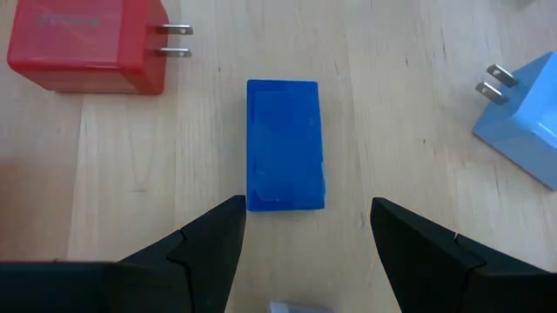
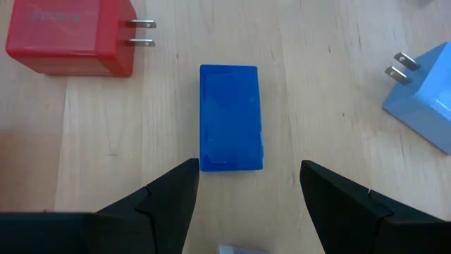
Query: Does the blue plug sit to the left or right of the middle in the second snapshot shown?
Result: right
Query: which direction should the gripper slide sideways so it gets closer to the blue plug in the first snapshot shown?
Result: right
